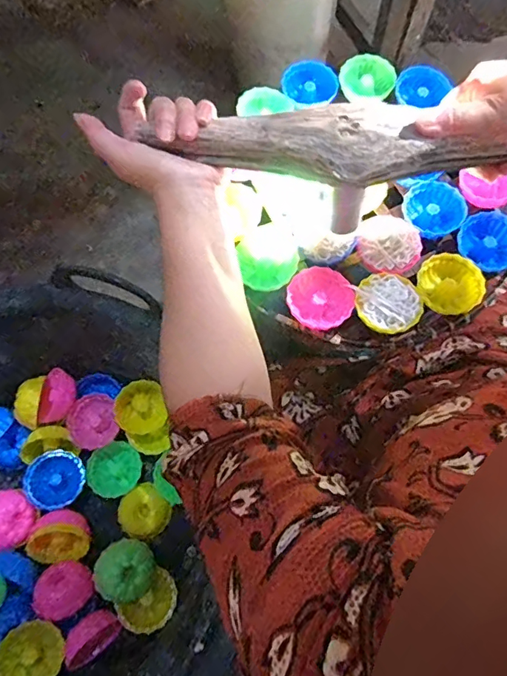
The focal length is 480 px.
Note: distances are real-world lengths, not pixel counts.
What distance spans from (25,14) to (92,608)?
126.3 centimetres

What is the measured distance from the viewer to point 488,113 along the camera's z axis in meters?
0.315

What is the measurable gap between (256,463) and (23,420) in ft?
1.227

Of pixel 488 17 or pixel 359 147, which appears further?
pixel 488 17

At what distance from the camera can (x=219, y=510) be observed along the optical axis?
0.931 feet

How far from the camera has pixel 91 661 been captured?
0.482 meters

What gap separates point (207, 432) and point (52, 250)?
30.39 inches

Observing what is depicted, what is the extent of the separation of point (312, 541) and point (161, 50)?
1.318m

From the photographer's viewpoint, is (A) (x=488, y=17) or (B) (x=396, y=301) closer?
(B) (x=396, y=301)

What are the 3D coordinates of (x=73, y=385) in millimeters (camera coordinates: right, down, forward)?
(-211, 55, 575)

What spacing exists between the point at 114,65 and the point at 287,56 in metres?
0.553

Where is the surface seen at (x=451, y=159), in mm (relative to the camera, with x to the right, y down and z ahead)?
(147, -133, 346)

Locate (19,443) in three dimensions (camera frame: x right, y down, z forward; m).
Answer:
(-0.275, 0.123, 0.582)

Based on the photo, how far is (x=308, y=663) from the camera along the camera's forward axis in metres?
0.190

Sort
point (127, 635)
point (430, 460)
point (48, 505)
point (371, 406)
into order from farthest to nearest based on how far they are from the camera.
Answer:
point (371, 406) > point (48, 505) > point (127, 635) > point (430, 460)

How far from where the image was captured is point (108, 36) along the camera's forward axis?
3.932ft

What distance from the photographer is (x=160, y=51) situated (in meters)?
1.220

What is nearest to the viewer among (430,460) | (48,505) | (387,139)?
(430,460)

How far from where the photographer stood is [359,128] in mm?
345

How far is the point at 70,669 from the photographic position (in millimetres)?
476

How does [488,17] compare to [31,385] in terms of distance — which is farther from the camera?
[488,17]

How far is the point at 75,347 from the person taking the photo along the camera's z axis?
1.889 feet

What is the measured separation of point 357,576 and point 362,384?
16.41 inches
